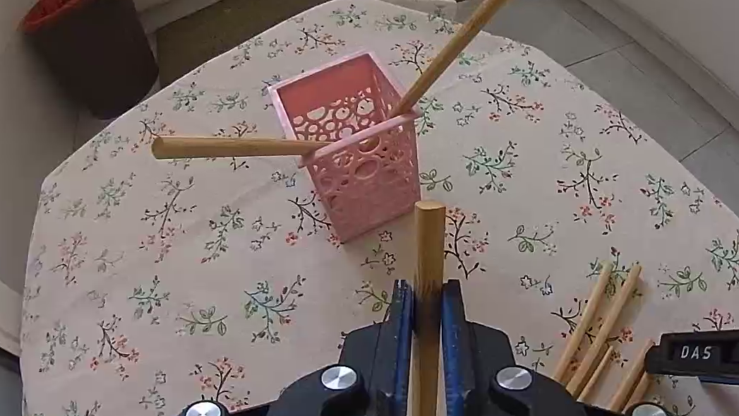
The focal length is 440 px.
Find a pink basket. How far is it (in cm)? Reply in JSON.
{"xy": [365, 180], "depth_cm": 27.2}
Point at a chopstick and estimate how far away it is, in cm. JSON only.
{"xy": [165, 148], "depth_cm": 13.9}
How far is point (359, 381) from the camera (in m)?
0.075
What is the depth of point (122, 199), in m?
0.335
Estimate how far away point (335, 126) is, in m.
0.310
